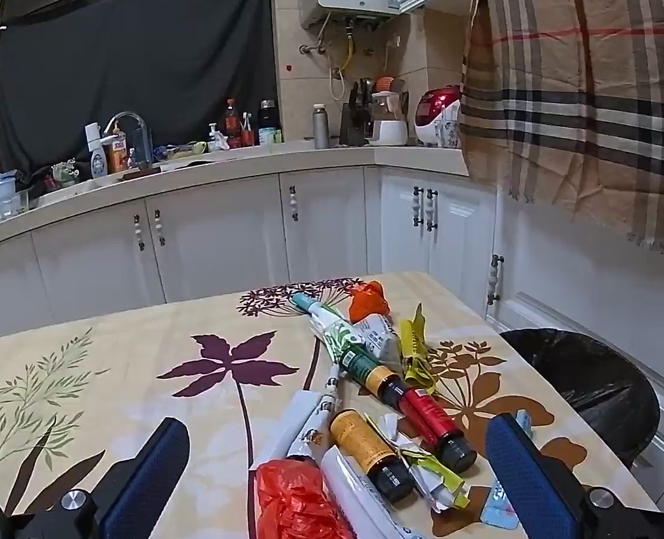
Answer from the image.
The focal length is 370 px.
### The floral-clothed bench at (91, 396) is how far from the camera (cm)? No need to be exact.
29 centimetres.

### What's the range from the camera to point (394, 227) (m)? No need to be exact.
1.23 metres.

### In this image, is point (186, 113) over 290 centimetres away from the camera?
No.

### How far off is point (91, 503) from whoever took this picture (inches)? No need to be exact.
2 inches.

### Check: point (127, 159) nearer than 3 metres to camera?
Yes.

